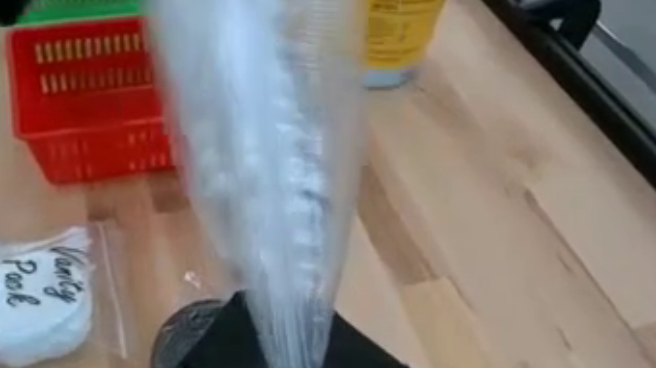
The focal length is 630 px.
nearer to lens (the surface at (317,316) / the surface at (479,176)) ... The surface at (317,316).
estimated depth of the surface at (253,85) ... 0.10 m.
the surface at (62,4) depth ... 0.51 m.
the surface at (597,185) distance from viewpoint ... 0.49 m.
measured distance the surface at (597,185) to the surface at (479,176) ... 0.09 m.
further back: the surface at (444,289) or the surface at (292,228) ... The surface at (444,289).
